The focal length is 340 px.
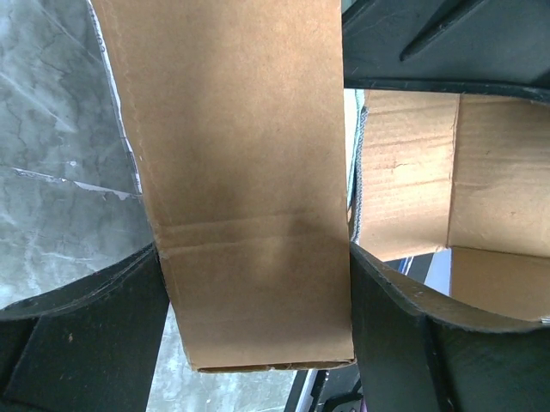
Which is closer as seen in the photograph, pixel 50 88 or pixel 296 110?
pixel 296 110

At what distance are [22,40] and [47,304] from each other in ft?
0.348

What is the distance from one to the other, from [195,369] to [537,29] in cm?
16.7

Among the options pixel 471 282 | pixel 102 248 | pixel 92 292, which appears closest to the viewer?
pixel 92 292

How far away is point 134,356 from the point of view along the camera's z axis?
4.02 inches

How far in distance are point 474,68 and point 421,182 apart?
9.8 centimetres

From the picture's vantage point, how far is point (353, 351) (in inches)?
5.29

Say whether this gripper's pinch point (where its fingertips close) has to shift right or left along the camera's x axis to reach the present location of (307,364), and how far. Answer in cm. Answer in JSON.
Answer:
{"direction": "right", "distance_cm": 1.9}

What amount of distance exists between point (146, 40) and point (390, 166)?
147 mm

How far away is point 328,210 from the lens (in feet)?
0.386

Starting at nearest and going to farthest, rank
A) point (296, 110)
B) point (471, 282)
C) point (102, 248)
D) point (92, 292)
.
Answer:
point (92, 292), point (296, 110), point (102, 248), point (471, 282)

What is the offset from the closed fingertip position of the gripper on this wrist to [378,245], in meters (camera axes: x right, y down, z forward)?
(0.072, 0.006, 0.063)

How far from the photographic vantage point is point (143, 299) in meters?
0.109

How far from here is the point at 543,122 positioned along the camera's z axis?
0.171 meters

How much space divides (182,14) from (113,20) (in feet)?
0.066

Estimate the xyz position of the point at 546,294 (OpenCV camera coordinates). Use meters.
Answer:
(0.139, 0.044, 0.170)

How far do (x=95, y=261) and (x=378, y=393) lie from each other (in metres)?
0.134

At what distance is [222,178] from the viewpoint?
113mm

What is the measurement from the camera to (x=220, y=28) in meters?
0.098

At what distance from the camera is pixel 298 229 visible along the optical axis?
0.119 m

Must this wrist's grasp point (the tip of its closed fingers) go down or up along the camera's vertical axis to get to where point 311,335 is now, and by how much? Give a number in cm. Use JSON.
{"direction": "down", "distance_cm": 3.2}

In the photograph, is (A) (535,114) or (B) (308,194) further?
(A) (535,114)

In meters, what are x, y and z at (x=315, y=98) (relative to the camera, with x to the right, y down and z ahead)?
(0.013, -0.035, 0.107)

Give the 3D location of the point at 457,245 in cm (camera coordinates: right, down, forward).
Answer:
(11.2, 2.3, 20.4)

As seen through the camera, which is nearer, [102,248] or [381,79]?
[381,79]

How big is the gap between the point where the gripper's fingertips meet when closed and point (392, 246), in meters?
0.102

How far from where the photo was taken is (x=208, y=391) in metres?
0.220
